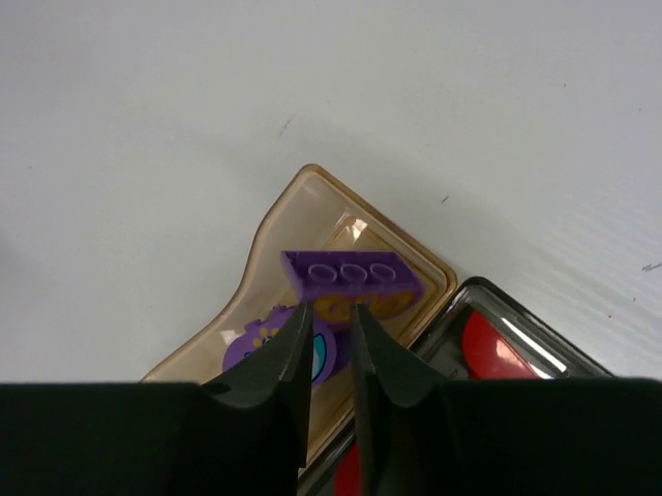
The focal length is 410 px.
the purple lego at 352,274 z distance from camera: 6 inches
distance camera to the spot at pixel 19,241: 12 inches
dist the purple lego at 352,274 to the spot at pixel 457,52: 6 inches
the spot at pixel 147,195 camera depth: 11 inches
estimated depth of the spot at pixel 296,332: 4 inches
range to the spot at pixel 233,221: 10 inches
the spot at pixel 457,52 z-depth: 9 inches
